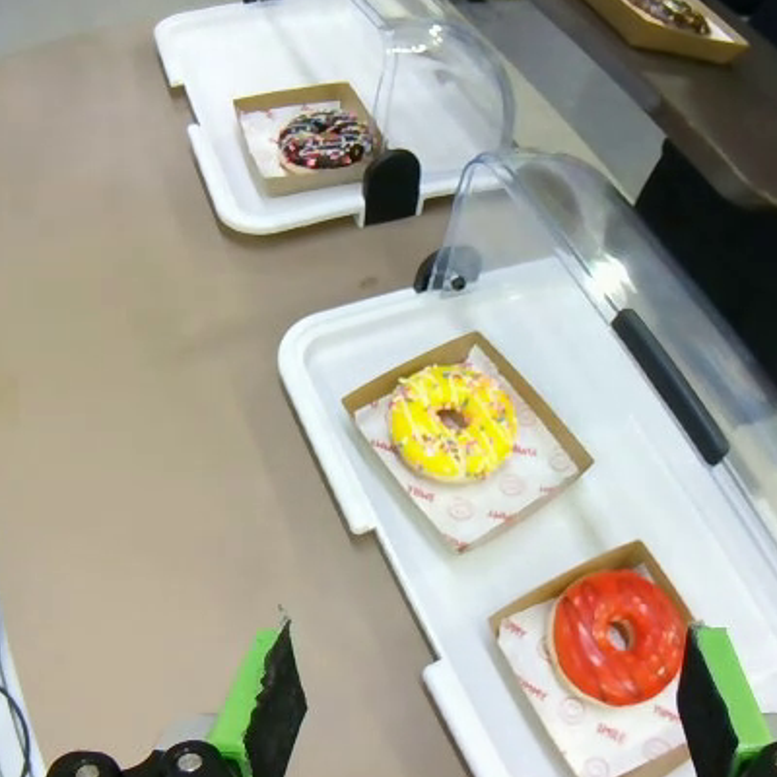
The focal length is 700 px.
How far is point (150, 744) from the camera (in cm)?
38.3
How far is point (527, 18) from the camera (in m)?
2.68
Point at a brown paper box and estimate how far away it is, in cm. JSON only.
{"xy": [643, 26], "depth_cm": 48.8}
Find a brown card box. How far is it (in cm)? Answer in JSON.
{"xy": [626, 558], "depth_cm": 48.1}
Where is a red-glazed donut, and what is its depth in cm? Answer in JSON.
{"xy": [614, 607], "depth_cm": 45.2}
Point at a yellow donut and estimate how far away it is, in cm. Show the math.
Location: (449, 414)
Edges: (389, 424), (515, 424)
Span in pixels = 515 − 389 = 126 px
Physical span ≈ 9.4 cm
Depth = focal length × physical span ÷ span in pixels = 700 × 9.4 ÷ 126 = 52.2 cm
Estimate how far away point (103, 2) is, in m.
2.06
